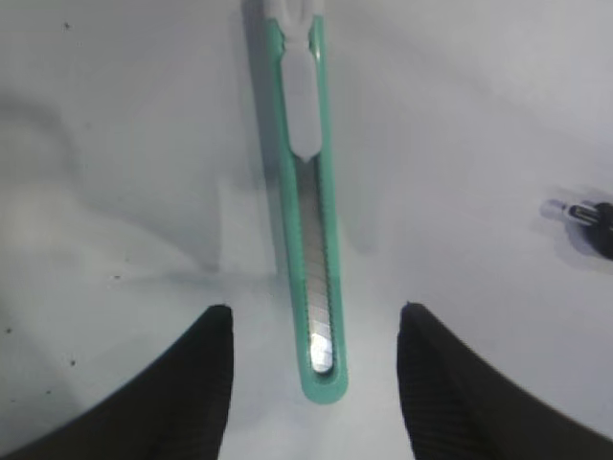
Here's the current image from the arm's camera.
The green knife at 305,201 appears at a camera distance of 13.8 cm.
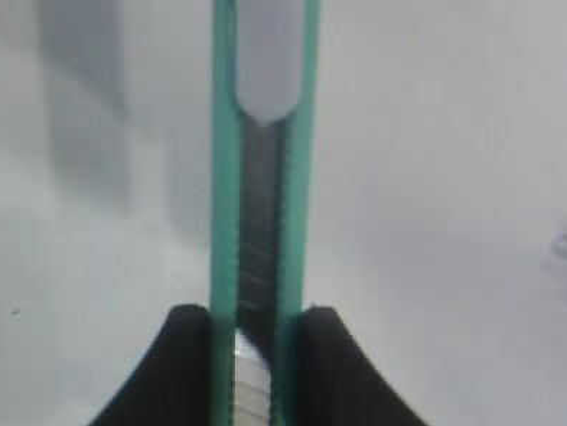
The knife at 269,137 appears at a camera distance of 10.0 cm.
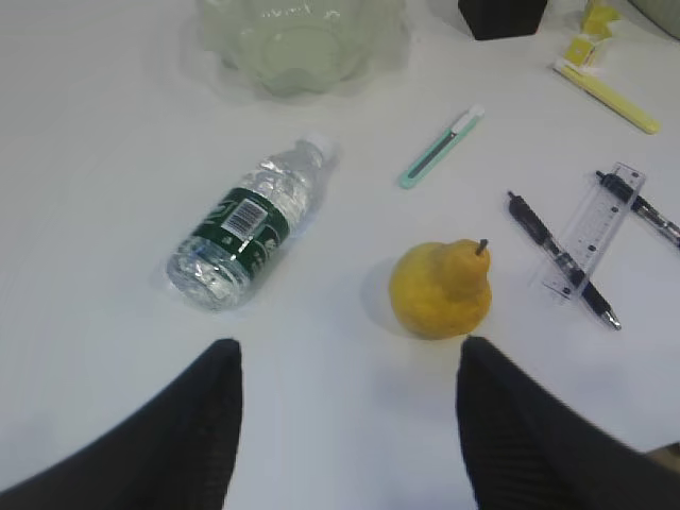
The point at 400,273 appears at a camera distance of 38.3 cm.
